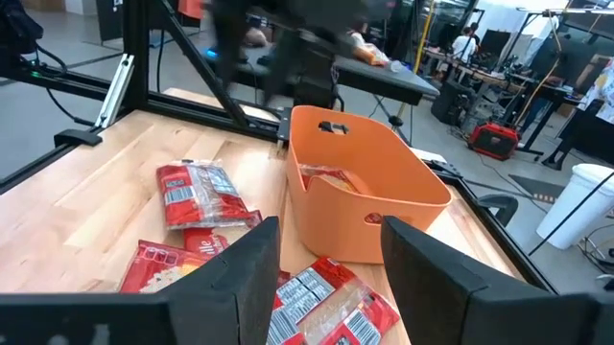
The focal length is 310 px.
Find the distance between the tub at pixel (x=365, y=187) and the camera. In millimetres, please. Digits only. 590
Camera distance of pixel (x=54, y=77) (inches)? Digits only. 25.2
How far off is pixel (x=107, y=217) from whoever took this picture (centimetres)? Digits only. 37.4
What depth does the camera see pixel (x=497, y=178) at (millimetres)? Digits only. 3235
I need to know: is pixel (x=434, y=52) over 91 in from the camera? yes
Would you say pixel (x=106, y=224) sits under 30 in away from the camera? yes
